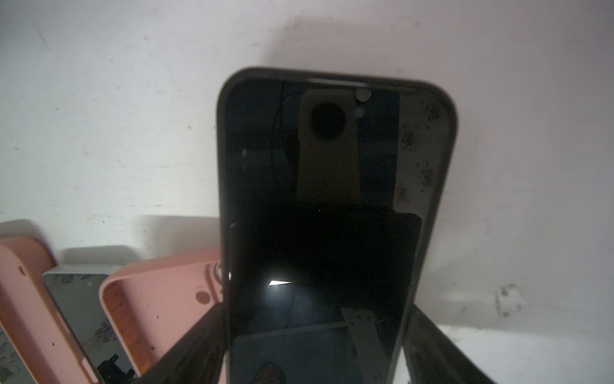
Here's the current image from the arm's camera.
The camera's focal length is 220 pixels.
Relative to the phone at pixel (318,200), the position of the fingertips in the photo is lower.
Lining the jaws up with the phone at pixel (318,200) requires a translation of 0.00 meters right and 0.05 meters up.
